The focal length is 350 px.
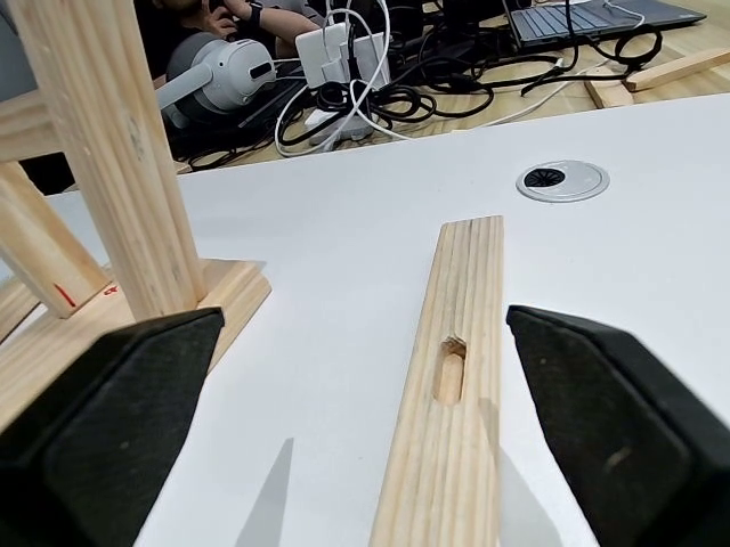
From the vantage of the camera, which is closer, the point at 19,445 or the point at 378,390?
the point at 19,445

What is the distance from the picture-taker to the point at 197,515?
0.140m

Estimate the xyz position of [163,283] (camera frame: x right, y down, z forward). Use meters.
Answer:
(-0.100, -0.005, 0.174)

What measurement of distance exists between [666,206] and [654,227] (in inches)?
0.89

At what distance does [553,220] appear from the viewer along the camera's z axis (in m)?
0.221

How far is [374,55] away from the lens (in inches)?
17.88

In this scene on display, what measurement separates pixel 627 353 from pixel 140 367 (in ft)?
0.288

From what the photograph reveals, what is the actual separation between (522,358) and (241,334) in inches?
6.63

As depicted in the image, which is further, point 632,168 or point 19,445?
point 632,168

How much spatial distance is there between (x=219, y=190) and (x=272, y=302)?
0.751 feet

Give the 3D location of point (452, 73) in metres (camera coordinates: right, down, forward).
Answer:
(0.125, -0.313, 0.493)

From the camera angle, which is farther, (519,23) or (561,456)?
(519,23)

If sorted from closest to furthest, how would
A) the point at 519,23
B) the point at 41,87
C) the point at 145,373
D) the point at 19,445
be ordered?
the point at 19,445, the point at 145,373, the point at 41,87, the point at 519,23

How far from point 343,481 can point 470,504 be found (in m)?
0.052

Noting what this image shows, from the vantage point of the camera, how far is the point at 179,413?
3.01 inches

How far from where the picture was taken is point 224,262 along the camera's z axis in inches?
9.01

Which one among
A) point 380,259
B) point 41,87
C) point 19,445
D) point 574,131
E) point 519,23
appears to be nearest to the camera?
point 19,445

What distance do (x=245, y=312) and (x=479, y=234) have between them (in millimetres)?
148

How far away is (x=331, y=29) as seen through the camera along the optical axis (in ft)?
1.540

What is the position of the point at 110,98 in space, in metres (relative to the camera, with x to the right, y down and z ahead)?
(-0.095, -0.073, 0.128)

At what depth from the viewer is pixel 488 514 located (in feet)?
0.331

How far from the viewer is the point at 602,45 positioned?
477 millimetres

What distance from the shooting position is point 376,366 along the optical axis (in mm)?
172
